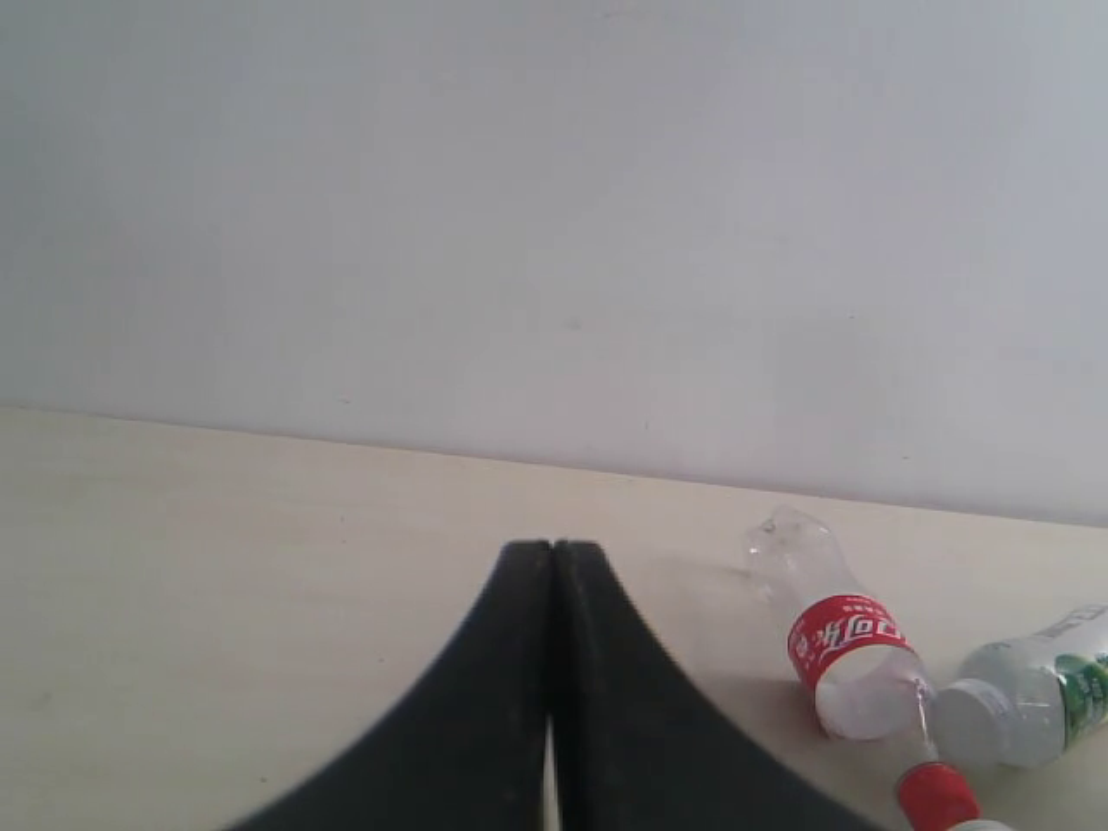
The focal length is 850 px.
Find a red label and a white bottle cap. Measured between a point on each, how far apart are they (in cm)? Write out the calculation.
Red label: at (843, 624), depth ≈ 46.3 cm
White bottle cap: at (972, 710), depth ≈ 43.7 cm
Gap in the image plane ≈ 6.6 cm
Depth gap = 46.3 - 43.7 = 2.6 cm
Total distance = √(gap in the image plane² + depth gap²) = √(6.6² + 2.6²) = 7.1 cm
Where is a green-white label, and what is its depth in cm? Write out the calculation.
Position in the image: (1082, 679)
Edges: (1081, 657), (1081, 736)
Size in the image = 736 - 657 = 79 px
Actual size ≈ 4.0 cm
Depth = focal length · actual size / size in the image = 850 · 4.0 / 79 = 43.0 cm
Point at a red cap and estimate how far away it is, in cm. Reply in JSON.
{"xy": [937, 800], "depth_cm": 38.8}
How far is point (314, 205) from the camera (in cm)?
62.1
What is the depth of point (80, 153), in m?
0.595
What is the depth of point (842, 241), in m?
0.676
